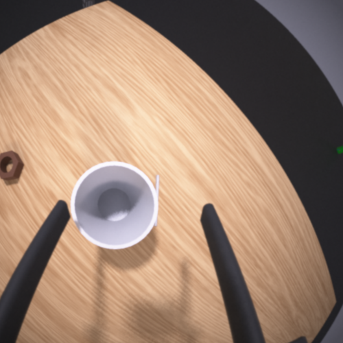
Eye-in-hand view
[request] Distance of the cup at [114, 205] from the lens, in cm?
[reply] 23.9 centimetres
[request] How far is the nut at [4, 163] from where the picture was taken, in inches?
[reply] 7.4 inches
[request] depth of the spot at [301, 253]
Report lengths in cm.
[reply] 34.9 centimetres
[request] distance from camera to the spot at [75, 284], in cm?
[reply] 20.3 centimetres
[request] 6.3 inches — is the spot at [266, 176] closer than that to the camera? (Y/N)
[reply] N
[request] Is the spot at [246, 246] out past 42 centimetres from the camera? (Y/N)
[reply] N
